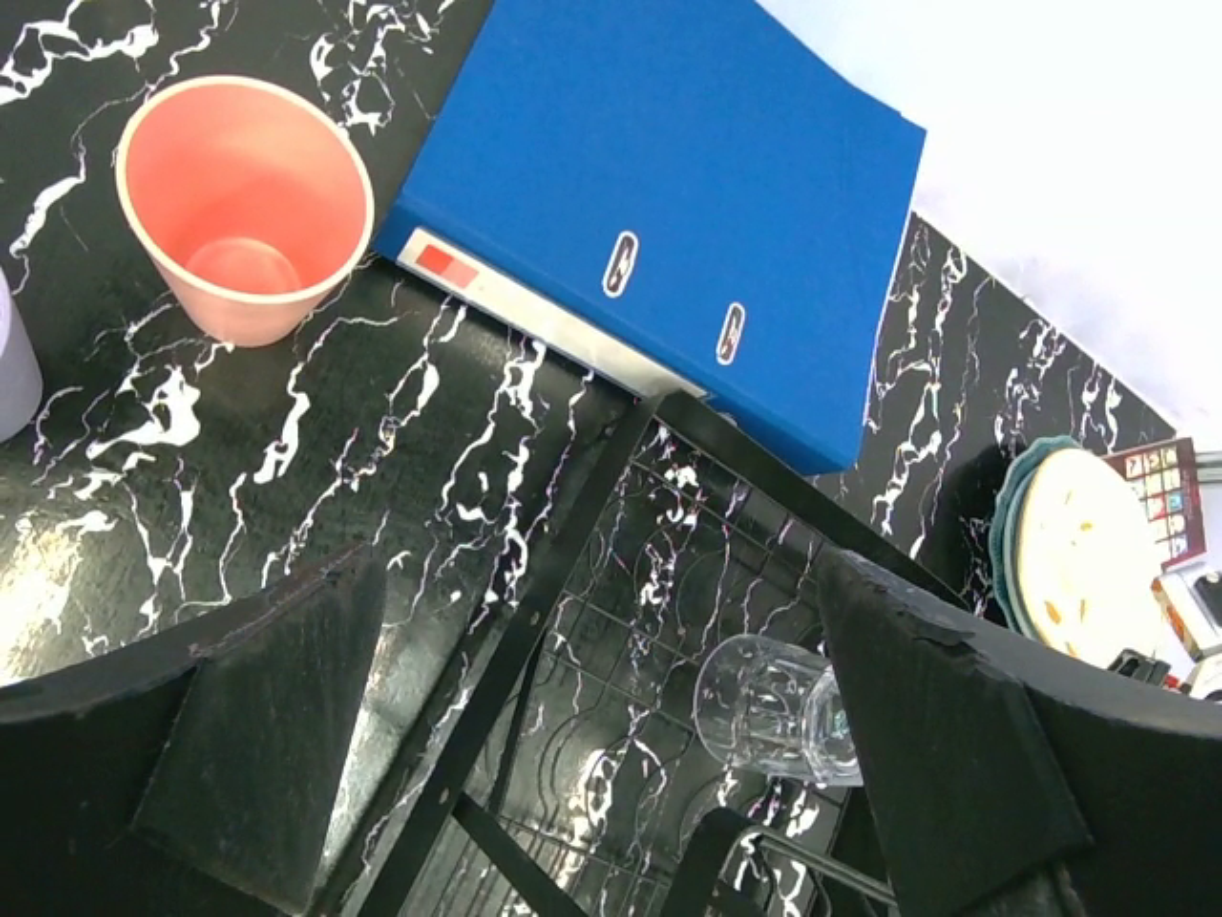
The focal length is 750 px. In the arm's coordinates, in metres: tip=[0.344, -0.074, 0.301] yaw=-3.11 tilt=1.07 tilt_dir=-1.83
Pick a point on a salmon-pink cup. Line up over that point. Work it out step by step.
Salmon-pink cup: pixel (243, 186)
Spot straight below the gripper: (355, 561)
Error right in the picture: about -0.070 m
Error up in the picture: about 0.168 m
Picture right, in the arm's axes = (cos(yaw), sin(yaw)) = (cos(-3.11), sin(-3.11)) = (-1.000, -0.032)
Picture up, in the arm's axes = (-sin(yaw), cos(yaw)) = (0.032, -1.000)
Move = error right * picture right + error up * picture up = -0.070 * (-1.000, -0.032) + 0.168 * (0.032, -1.000) = (0.075, -0.166) m
New position = tip + move = (0.344, -0.074) + (0.075, -0.166) = (0.419, -0.240) m
Length of the move = sqrt(0.075^2 + (-0.166)^2) = 0.182 m
Lined up before moving (within 0.02 m)? 0.182 >= 0.02, so no
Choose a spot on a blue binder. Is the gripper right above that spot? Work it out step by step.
Blue binder: pixel (652, 182)
Spot straight below the gripper: (355, 561)
Error right in the picture: about 0.138 m
Error up in the picture: about 0.219 m
Picture right, in the arm's axes = (cos(yaw), sin(yaw)) = (cos(-3.11), sin(-3.11)) = (-1.000, -0.032)
Picture up, in the arm's axes = (-sin(yaw), cos(yaw)) = (0.032, -1.000)
Move = error right * picture right + error up * picture up = 0.138 * (-1.000, -0.032) + 0.219 * (0.032, -1.000) = (-0.131, -0.223) m
New position = tip + move = (0.344, -0.074) + (-0.131, -0.223) = (0.213, -0.297) m
Length of the move = sqrt((-0.131)^2 + (-0.223)^2) = 0.259 m
Lined up (within 0.02 m)? 0.259 >= 0.02, so no
